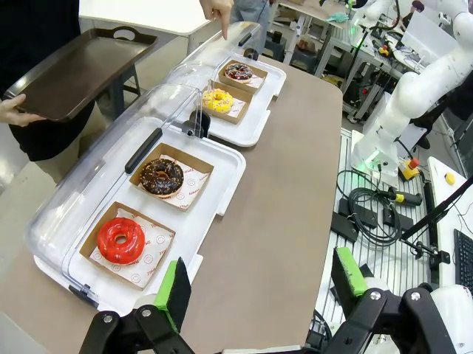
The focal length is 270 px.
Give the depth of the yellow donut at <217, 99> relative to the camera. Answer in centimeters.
75.5 centimeters
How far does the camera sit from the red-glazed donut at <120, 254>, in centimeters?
43.6 centimeters
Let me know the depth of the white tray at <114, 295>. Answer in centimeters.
41.0 centimeters
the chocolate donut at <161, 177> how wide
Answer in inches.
3.6 inches
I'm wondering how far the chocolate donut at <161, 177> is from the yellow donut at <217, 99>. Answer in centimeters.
32.0 centimeters
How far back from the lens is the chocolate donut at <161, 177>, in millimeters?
556 millimeters
